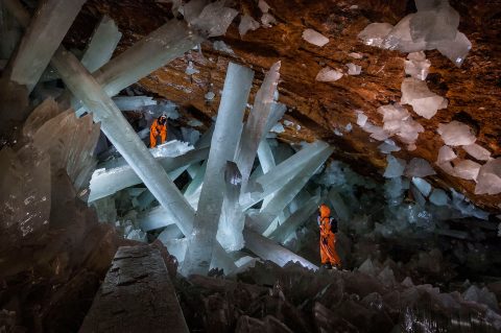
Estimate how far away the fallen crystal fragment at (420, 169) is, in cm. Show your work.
Edge pixels: (404, 170), (435, 172)
Actual size ≈ 38.5 cm
Apparent size = √((435 - 404)² + (172 - 170)²) = 31 px
Focal length ≈ 380 px
Depth = focal length × actual size / apparent size = 380 × 38.5 / 31 = 471.9 cm
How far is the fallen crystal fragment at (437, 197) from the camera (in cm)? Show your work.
Edge pixels: (428, 198), (449, 198)
Actual size ≈ 28.6 cm
Apparent size = 449 - 428 = 21 px
Depth = focal length × actual size / apparent size = 380 × 28.6 / 21 = 517.5 cm
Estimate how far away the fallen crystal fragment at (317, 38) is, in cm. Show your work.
Edge pixels: (303, 31), (326, 44)
Actual size ≈ 21.0 cm
Apparent size = √((326 - 303)² + (44 - 31)²) = 26 px
Depth = focal length × actual size / apparent size = 380 × 21.0 / 26 = 306.9 cm
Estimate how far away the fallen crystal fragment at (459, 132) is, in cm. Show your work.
Edge pixels: (437, 132), (475, 132)
Actual size ≈ 34.1 cm
Apparent size = 475 - 437 = 38 px
Depth = focal length × actual size / apparent size = 380 × 34.1 / 38 = 341.0 cm
